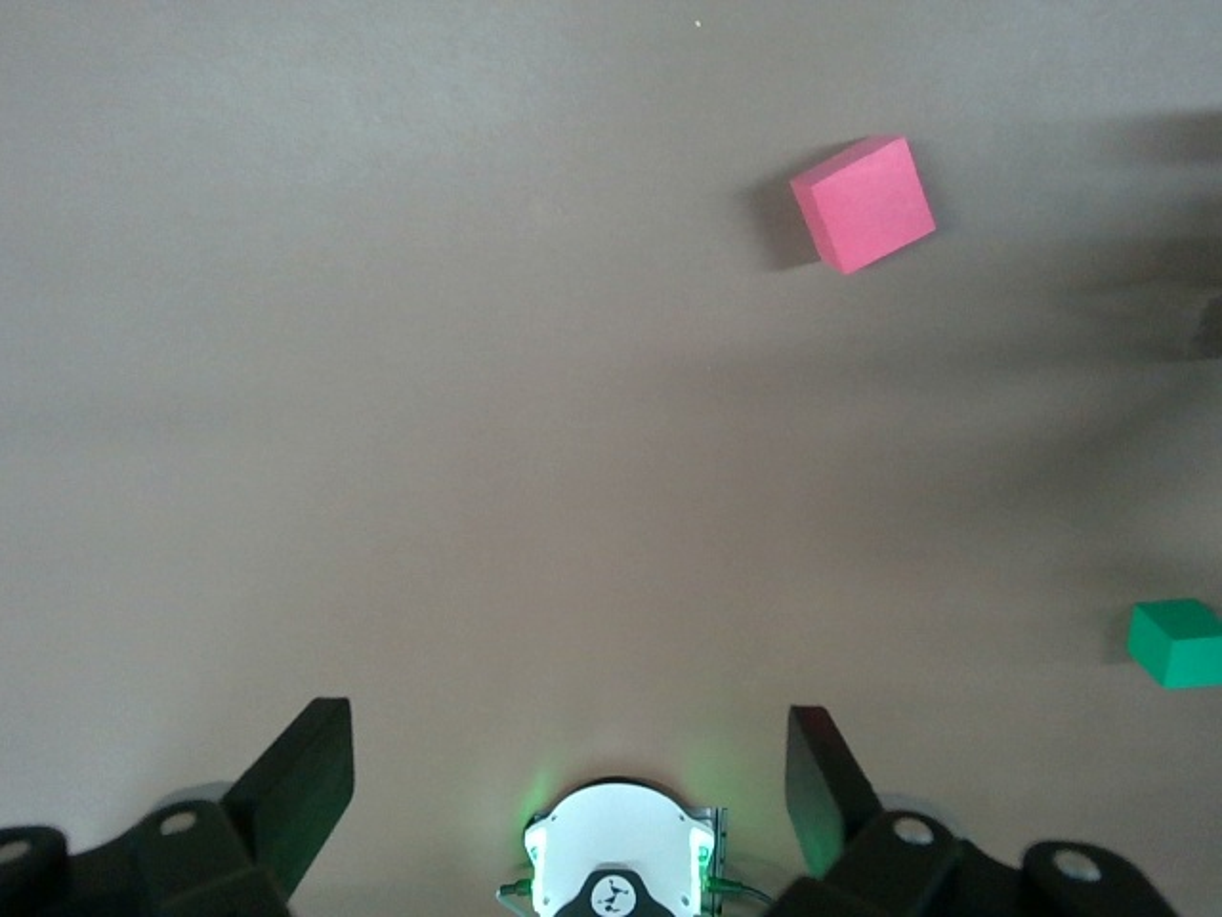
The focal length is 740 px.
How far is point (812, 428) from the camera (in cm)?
56.1
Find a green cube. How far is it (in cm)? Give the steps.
Location: (1177, 642)
Edges: (1174, 600), (1174, 688)
Apparent span = 688 - 600 = 88 px
True span ≈ 7.1 cm
Depth = focal length × true span / apparent span = 740 × 7.1 / 88 = 59.7 cm
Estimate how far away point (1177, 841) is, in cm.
73.0
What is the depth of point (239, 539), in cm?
61.2
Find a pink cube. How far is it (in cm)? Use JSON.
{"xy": [865, 203], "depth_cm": 43.9}
